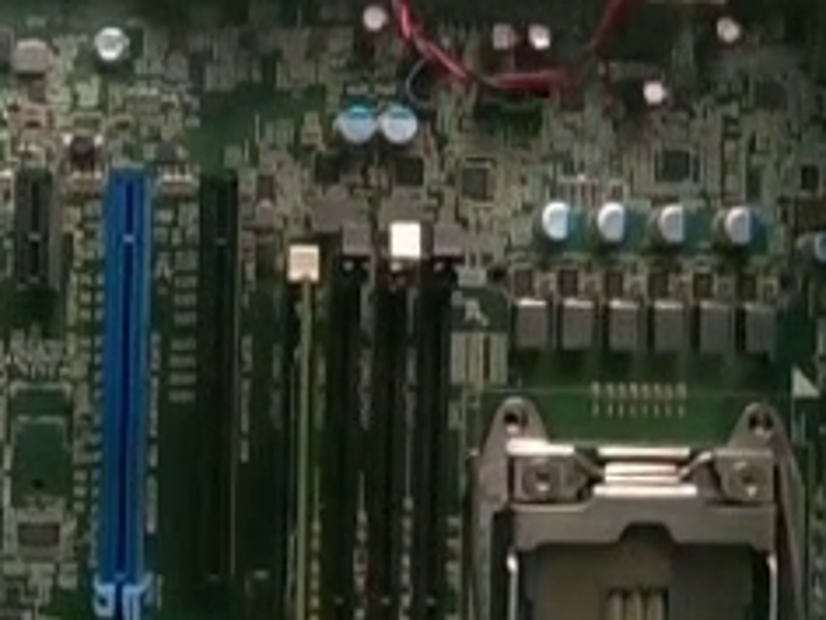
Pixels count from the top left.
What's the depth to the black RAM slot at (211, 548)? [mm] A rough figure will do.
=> 308
